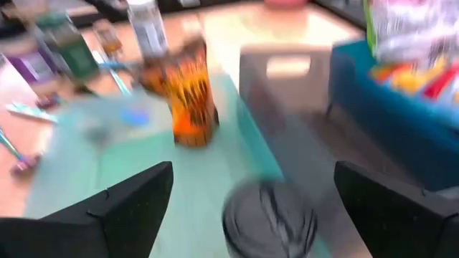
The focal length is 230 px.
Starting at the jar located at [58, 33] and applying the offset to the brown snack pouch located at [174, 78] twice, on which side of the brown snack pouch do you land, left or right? right
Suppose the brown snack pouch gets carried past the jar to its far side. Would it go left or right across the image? left
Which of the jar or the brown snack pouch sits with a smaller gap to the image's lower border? the brown snack pouch
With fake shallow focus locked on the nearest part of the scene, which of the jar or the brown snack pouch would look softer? the jar
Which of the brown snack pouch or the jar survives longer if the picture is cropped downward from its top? the brown snack pouch
